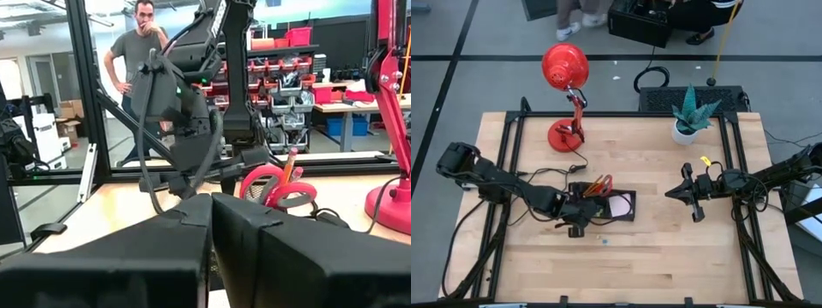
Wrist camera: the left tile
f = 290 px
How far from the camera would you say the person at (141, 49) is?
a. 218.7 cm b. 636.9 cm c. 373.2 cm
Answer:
a
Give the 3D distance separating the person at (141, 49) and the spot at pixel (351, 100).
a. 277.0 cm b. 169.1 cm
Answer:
b
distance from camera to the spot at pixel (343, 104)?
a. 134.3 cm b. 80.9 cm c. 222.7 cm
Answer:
c
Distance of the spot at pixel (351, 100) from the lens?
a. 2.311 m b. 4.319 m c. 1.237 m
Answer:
a
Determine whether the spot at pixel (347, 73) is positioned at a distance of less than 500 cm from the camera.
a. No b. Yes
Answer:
b
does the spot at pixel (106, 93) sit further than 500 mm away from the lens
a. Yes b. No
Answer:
a
